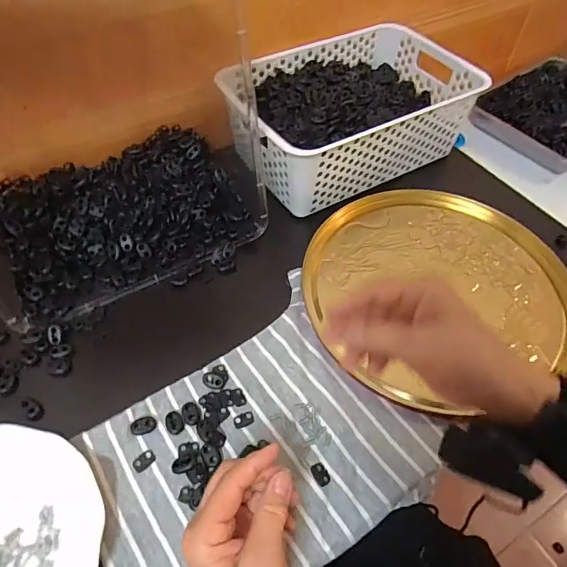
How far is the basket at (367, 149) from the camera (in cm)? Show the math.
Endpoints: (257, 172), (487, 75)
Physical span ~ 34.0 cm
Span in the image = sqrt((487 - 257)**2 + (172 - 75)**2) = 250 px
Focal length ~ 440 px
Depth = focal length * physical span / span in the image = 440 * 34.0 / 250 = 59.8 cm
